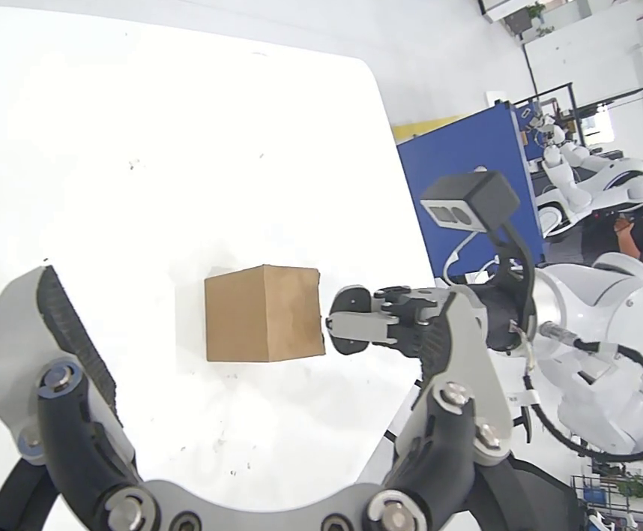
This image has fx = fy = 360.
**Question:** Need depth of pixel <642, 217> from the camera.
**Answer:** Approximately 2235 millimeters.

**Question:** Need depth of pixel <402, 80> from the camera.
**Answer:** Approximately 3042 millimeters.

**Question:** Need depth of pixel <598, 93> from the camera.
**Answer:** Approximately 5515 millimeters.

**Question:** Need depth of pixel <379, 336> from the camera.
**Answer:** Approximately 289 millimeters.

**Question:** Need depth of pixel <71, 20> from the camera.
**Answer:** Approximately 266 millimeters.

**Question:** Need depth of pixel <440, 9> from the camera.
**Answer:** Approximately 4249 millimeters.

